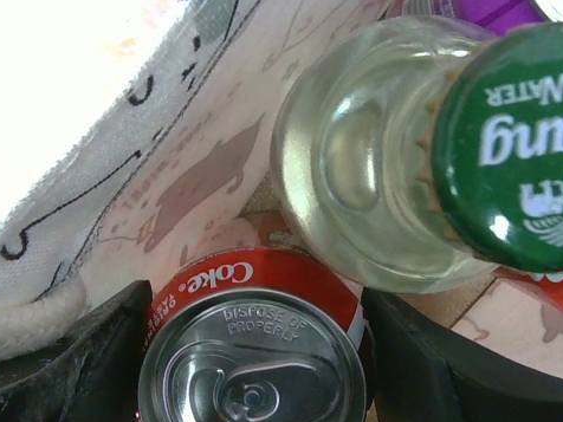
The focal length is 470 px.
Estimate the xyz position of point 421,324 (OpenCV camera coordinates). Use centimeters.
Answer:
(3.2, 2.6, 10.6)

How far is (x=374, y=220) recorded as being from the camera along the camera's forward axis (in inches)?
3.26

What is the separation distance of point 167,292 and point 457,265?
6.9 centimetres

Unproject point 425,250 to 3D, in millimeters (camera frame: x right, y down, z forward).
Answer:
(26, 7, 84)

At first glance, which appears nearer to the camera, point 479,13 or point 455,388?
point 455,388

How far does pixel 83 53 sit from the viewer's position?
0.212m

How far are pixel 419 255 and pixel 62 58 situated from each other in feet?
0.639

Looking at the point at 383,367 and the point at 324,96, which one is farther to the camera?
the point at 383,367

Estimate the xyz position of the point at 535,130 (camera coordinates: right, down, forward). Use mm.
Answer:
(25, -8, 45)

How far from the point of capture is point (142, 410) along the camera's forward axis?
10.3 cm

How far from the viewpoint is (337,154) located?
8.4cm

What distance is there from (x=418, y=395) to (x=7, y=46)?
0.740ft

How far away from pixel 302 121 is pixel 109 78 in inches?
5.99

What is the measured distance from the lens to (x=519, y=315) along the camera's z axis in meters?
0.203

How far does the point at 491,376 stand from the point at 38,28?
8.95 inches

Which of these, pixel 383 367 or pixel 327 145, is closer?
pixel 327 145

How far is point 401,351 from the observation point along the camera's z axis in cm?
10.0

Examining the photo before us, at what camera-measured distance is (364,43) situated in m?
0.091

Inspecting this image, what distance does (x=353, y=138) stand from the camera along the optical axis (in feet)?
0.269

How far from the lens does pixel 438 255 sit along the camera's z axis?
0.283ft

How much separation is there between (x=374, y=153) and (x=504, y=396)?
0.134 feet
